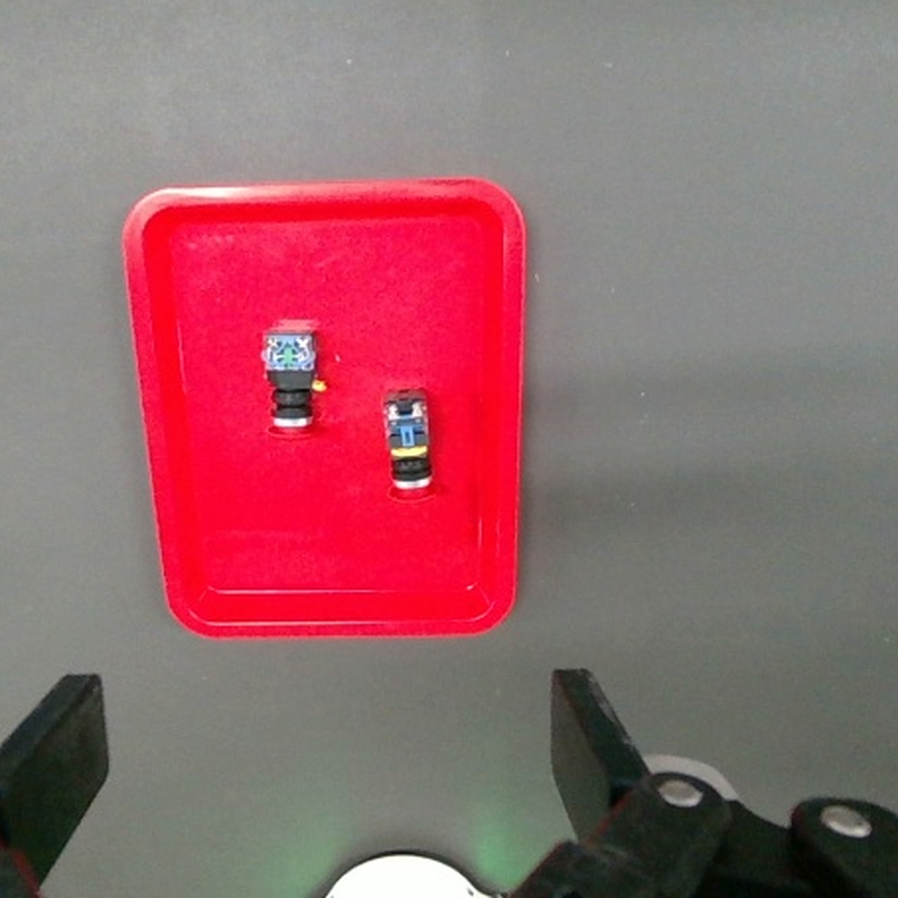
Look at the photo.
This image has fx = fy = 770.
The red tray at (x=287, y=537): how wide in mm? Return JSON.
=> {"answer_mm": 268}
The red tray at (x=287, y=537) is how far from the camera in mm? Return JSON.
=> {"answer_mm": 594}
